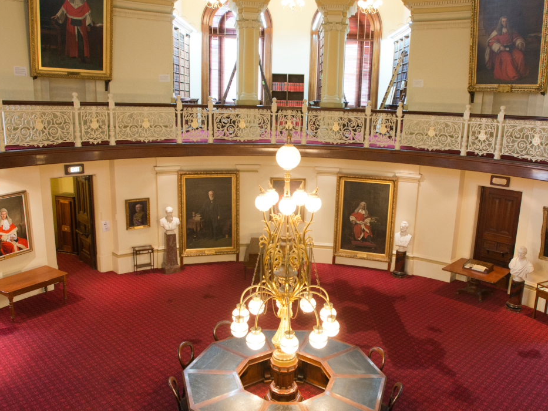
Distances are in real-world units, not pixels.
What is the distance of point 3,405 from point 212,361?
106 inches

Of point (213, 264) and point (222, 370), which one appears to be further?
point (213, 264)

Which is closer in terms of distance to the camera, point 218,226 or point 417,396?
point 417,396

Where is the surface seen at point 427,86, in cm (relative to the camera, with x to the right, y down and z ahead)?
(353, -273, 1008)

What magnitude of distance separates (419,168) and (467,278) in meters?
2.72

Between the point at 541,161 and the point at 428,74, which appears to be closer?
the point at 541,161

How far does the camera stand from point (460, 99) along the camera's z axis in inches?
384

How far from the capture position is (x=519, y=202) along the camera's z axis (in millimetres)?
9171

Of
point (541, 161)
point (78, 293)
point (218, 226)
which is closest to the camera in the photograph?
point (541, 161)

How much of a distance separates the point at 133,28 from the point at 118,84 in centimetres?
124

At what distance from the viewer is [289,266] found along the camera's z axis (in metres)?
4.57

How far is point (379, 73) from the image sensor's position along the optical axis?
15561 millimetres

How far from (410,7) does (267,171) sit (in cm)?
495

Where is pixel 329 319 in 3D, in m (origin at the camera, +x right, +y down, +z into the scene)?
(0.57, 1.16, 4.55)

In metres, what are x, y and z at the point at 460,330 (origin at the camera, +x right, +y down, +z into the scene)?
(3.28, 2.20, 7.76)

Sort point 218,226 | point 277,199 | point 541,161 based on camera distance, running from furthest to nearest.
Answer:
1. point 218,226
2. point 541,161
3. point 277,199

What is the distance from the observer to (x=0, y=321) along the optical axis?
804cm

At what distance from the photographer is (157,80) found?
33.6 feet

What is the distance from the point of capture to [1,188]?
834 cm

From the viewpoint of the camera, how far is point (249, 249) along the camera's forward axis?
10.5 metres

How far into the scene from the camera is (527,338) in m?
7.55

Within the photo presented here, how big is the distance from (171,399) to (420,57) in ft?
28.1

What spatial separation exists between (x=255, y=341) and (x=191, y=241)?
6.30 metres
